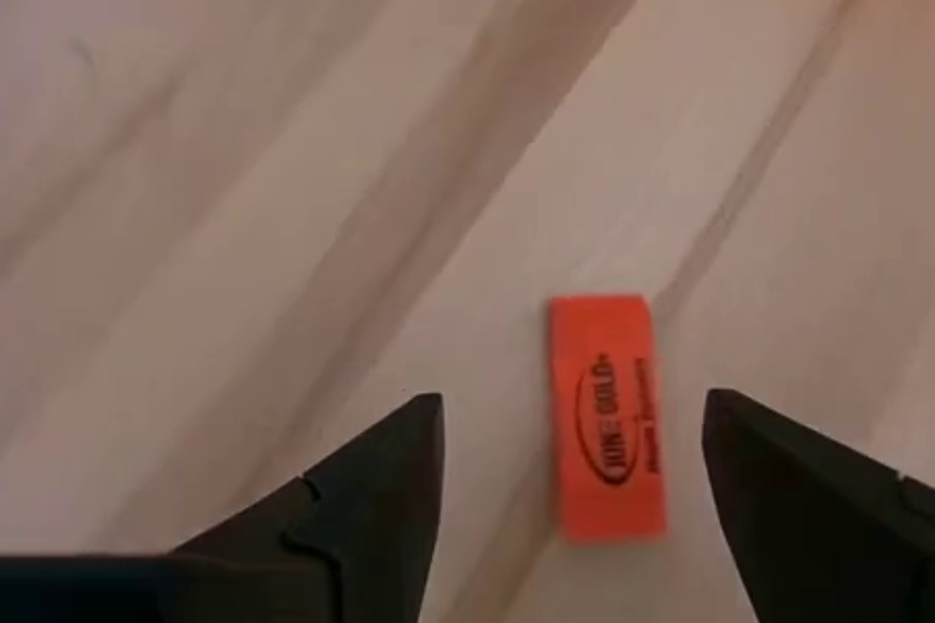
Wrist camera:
Q1. Is the orange eraser seen at (602,419) on the gripper's line, within 1.3 inches? Reply YES or NO.
A1. YES

Q2. What's the camera's distance to the orange eraser seen at (602,419)? Round it.
A2. 5 inches

